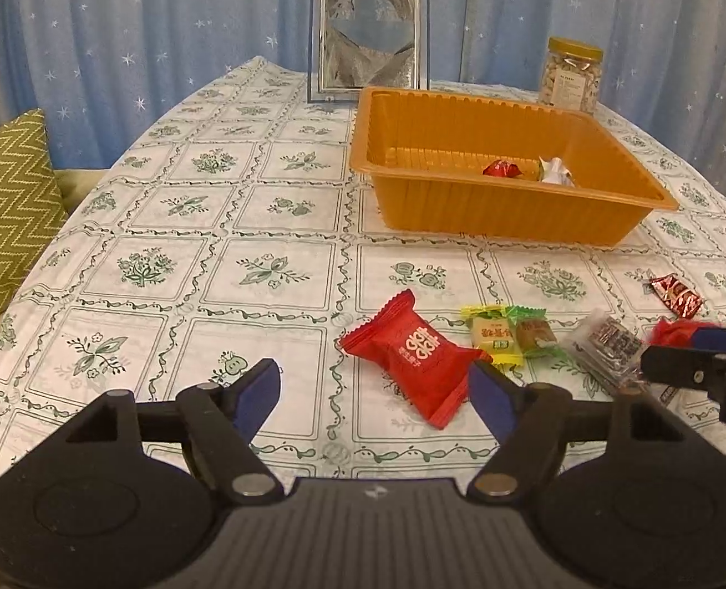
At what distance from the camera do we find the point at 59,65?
28.05 inches

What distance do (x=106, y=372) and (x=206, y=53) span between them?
79.9 cm

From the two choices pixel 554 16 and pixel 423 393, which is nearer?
pixel 423 393

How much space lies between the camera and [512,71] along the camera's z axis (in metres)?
0.783

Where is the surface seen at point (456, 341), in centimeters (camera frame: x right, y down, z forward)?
(5.5, 2.8, 24.2)

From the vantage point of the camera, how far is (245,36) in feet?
2.350

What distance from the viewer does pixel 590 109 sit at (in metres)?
0.547

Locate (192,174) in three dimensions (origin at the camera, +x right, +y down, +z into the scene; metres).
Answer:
(-0.178, -0.122, 0.390)

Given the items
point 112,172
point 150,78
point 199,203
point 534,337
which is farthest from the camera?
point 150,78

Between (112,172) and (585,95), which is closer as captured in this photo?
(112,172)

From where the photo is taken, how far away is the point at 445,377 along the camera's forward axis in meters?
0.200

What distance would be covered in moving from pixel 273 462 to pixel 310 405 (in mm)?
38

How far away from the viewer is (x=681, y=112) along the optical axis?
749 mm

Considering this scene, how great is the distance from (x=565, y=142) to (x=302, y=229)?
0.327 m

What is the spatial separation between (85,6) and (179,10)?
0.945 ft

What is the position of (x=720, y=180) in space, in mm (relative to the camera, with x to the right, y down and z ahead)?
(1183, -352, 948)

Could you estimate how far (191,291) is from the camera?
0.865ft

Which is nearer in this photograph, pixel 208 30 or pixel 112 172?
pixel 112 172

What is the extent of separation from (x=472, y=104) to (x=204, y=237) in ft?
1.021

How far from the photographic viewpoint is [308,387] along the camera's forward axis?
215 mm

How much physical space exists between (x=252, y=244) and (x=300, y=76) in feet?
1.736

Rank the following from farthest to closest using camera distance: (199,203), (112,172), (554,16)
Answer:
(554,16), (112,172), (199,203)

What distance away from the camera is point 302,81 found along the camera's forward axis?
2.153 ft
